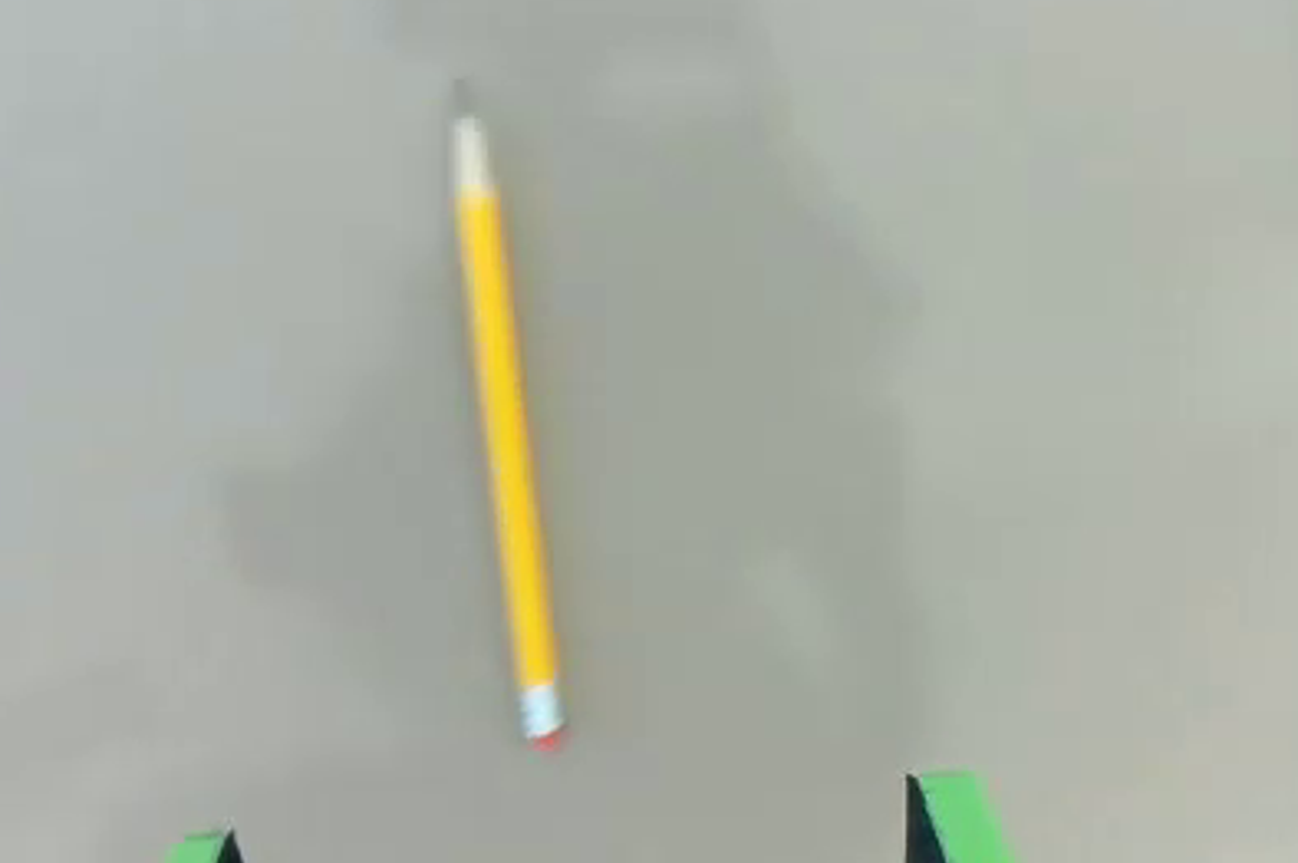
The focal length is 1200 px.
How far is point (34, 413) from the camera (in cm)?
28.6
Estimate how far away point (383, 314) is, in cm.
27.5
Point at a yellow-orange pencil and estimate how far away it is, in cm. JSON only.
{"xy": [502, 446], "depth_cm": 27.5}
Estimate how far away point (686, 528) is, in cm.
28.5
